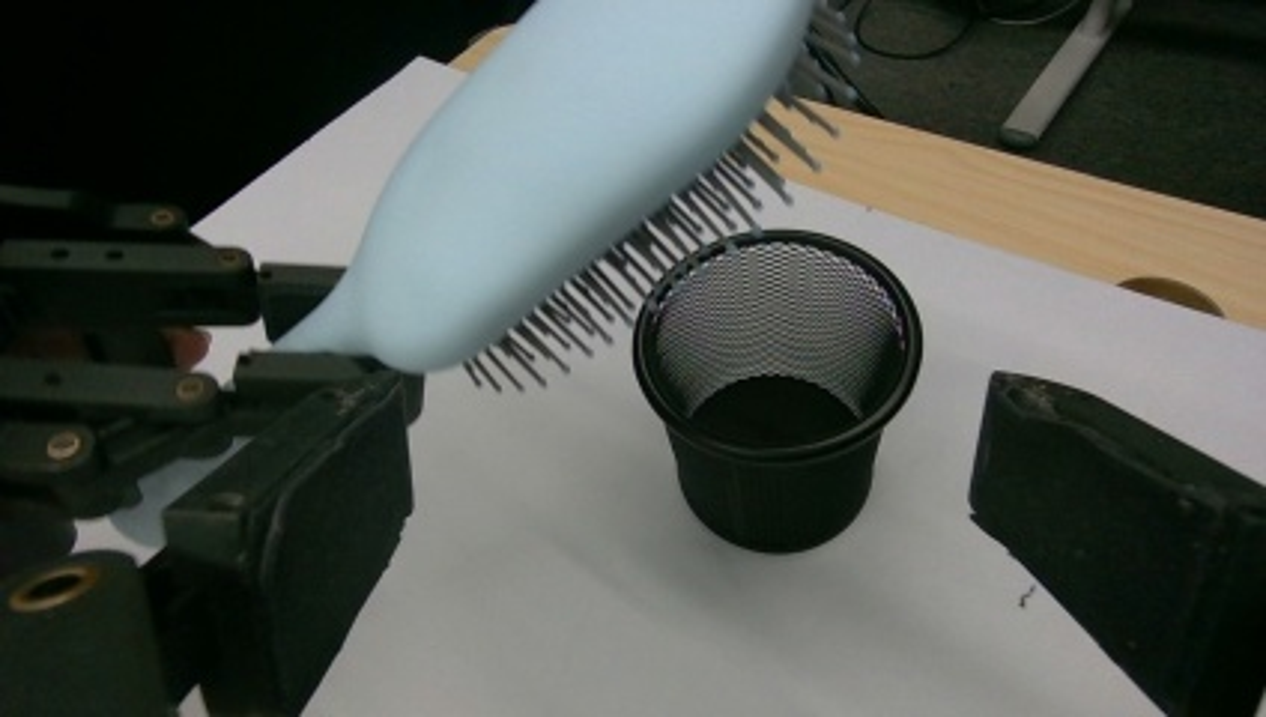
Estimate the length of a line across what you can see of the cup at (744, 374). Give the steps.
Real size ~ 8.1 cm
Opposite edges: (636, 329), (879, 430)
Size in pixels = sqrt((879 - 636)**2 + (430 - 329)**2) = 263 px
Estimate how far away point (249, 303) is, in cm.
16.4
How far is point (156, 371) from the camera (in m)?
0.131
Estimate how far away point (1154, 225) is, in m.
0.344
